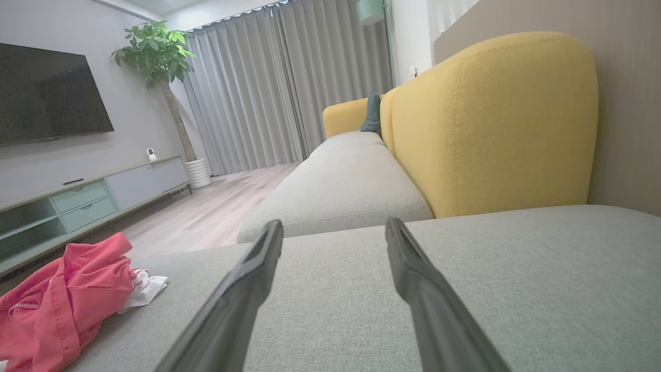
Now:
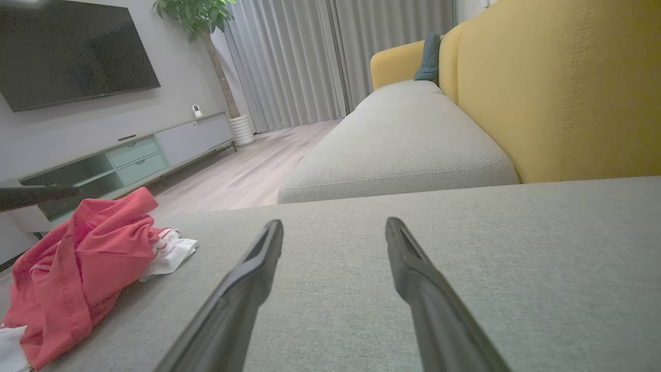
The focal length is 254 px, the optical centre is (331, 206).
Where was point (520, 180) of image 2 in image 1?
[434, 215]
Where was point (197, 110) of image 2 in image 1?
[151, 154]
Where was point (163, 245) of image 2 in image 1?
[139, 281]
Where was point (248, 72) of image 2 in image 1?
[206, 118]
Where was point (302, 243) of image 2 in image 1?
hidden
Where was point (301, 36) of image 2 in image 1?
[259, 88]
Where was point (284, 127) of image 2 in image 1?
[242, 170]
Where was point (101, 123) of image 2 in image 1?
[45, 166]
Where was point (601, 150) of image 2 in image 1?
[479, 193]
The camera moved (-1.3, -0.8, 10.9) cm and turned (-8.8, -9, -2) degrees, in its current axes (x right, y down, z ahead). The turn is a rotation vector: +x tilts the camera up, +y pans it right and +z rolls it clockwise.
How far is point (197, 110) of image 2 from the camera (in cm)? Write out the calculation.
In image 1: (151, 154)
Lens distortion: small
Corrected for the turn = (151, 154) rotated by (8.8, 9, 2) degrees = (202, 113)
Shift in x = 202 - 197 = 5 px, too small to triangulate
Depth by eye ≈ 298.2 cm
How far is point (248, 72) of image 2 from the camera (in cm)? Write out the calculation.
In image 1: (206, 118)
Lens distortion: small
Corrected for the turn = (206, 118) rotated by (8.8, 9, 2) degrees = (250, 75)
Shift in y = 75 - 72 = 3 px, too small to triangulate
Depth by eye ≈ 375.9 cm
